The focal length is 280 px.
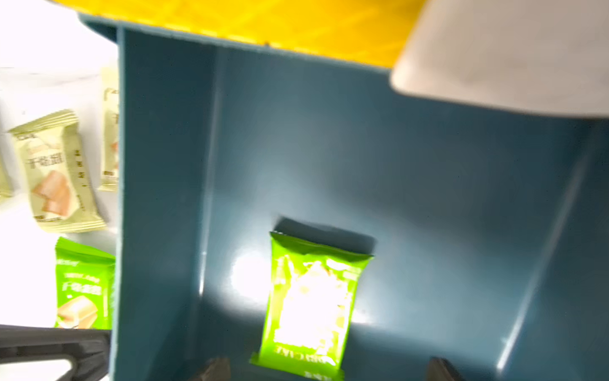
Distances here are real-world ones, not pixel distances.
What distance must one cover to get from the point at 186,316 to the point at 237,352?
4.6 centimetres

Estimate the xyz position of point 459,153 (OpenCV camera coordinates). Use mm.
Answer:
(95, -21, 167)

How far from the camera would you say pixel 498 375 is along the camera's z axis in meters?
0.184

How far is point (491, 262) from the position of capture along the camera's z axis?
176 mm

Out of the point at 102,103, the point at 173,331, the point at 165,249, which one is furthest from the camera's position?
the point at 102,103

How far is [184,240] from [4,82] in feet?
0.635

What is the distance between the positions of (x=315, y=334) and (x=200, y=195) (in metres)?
0.112

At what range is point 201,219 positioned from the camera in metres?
0.192

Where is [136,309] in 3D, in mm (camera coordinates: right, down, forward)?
(-81, 54, 143)

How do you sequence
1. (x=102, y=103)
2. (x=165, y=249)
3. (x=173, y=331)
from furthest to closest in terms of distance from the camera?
(x=102, y=103) > (x=173, y=331) > (x=165, y=249)

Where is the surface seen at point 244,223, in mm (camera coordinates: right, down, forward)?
(-39, 21, 191)

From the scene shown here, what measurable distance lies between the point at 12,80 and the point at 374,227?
287mm

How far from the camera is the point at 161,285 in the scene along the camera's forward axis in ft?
0.523

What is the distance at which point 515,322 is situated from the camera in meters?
0.178

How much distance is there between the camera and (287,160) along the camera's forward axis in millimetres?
180

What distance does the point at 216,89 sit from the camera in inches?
7.03

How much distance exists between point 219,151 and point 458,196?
0.502 feet

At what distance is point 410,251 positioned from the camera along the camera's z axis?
0.182 meters

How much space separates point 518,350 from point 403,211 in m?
0.121

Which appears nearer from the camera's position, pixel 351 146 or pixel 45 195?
pixel 351 146

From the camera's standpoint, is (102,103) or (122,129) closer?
(122,129)

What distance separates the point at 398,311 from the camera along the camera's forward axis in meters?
0.189

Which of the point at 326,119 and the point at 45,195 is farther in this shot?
the point at 45,195
